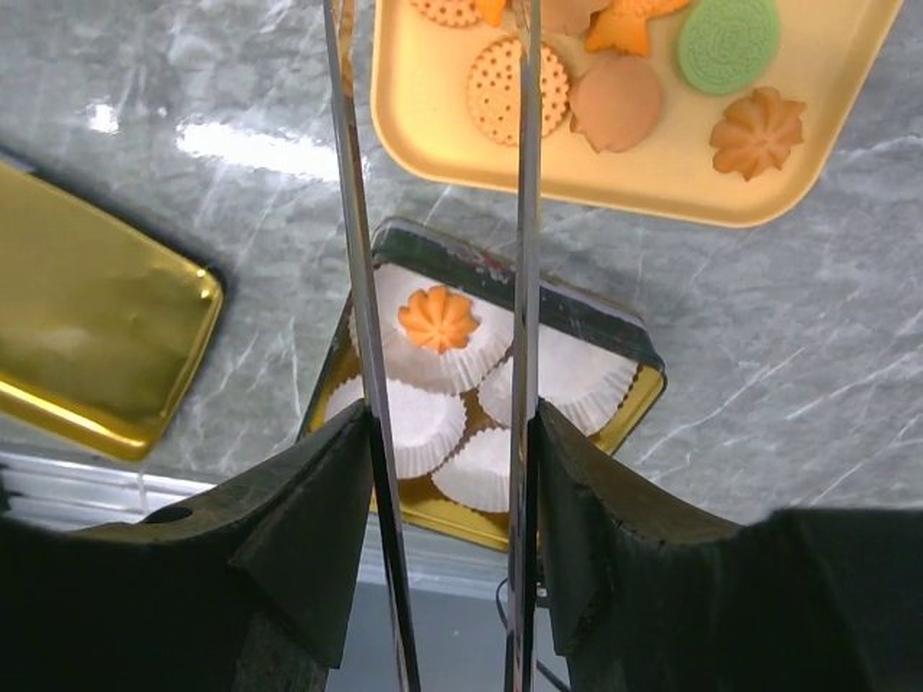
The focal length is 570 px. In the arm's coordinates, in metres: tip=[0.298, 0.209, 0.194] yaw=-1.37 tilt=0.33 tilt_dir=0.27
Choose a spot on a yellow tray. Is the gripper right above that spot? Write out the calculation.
Yellow tray: pixel (107, 313)
Going straight down, the gripper lands at: (473, 203)
Offset right in the picture ≈ -0.223 m
Offset up in the picture ≈ -0.067 m
Picture right, in the arm's axes = (cos(yaw), sin(yaw)) = (cos(-1.37), sin(-1.37)) = (0.199, -0.980)
Picture up, in the arm's axes = (-sin(yaw), cos(yaw)) = (0.980, 0.199)
Move = offset right × picture right + offset up × picture up = -0.223 × (0.199, -0.980) + (-0.067) × (0.980, 0.199) = (-0.110, 0.205) m
Target = tip + move = (0.298, 0.209) + (-0.110, 0.205) = (0.188, 0.414) m
Length of the move = √((-0.110)² + 0.205²) = 0.233 m
Lined up (within 0.02 m)? 0.233 ≥ 0.02, so no
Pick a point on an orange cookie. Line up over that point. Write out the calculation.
Orange cookie: pixel (616, 100)
Going straight down, the gripper lands at: (473, 203)
Offset right in the picture ≈ 0.065 m
Offset up in the picture ≈ 0.055 m
Picture right, in the arm's axes = (cos(yaw), sin(yaw)) = (cos(-1.37), sin(-1.37)) = (0.199, -0.980)
Picture up, in the arm's axes = (-sin(yaw), cos(yaw)) = (0.980, 0.199)
Move = offset right × picture right + offset up × picture up = 0.065 × (0.199, -0.980) + 0.055 × (0.980, 0.199) = (0.067, -0.053) m
Target = tip + move = (0.298, 0.209) + (0.067, -0.053) = (0.365, 0.156) m
Length of the move = √(0.067² + (-0.053)²) = 0.085 m
Lined up before the move (within 0.02 m)? 0.085 ≥ 0.02, so no
